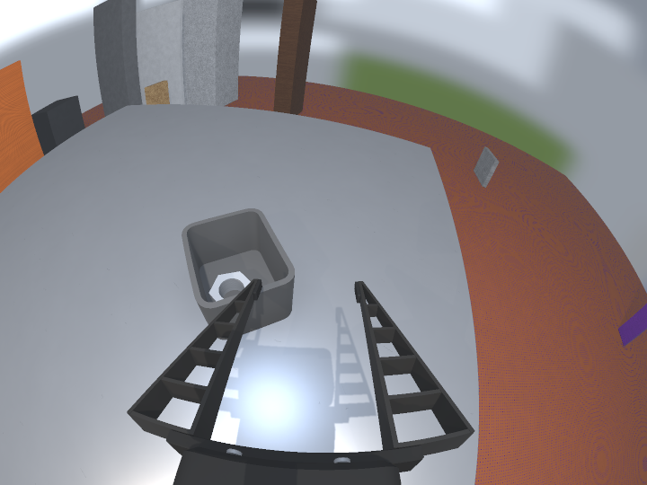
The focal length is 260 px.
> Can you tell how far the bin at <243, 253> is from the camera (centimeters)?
About 28.5 cm.
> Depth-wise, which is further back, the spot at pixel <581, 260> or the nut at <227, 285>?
The spot at pixel <581, 260>.
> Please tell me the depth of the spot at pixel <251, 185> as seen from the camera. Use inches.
About 15.2 in.
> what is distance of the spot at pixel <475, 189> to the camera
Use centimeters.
About 188.4 cm.
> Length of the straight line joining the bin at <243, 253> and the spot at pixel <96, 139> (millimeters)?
About 656 mm.
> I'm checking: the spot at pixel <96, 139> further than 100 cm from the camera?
No.
